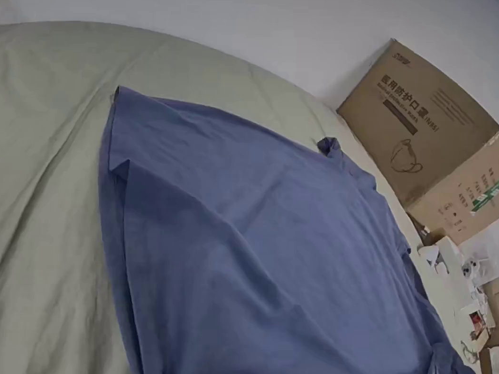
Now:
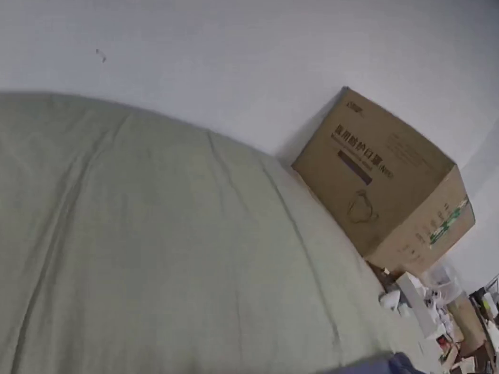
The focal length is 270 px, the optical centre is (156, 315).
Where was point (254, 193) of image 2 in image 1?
[295, 119]
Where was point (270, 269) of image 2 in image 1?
[306, 181]
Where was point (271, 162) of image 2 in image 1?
[315, 103]
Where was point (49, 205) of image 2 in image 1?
[80, 97]
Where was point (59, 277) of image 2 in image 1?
[84, 149]
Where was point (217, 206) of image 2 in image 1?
[254, 119]
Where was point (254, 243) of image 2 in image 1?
[290, 156]
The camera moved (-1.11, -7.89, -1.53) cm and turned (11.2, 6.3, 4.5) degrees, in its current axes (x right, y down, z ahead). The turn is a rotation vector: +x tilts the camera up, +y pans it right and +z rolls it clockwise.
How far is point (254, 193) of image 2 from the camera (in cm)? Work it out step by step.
In image 1: (295, 119)
Lens distortion: too large to triangulate
Depth ≈ 61.5 cm
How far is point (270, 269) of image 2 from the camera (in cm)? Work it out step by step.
In image 1: (306, 181)
Lens distortion: too large to triangulate
Depth ≈ 43.7 cm
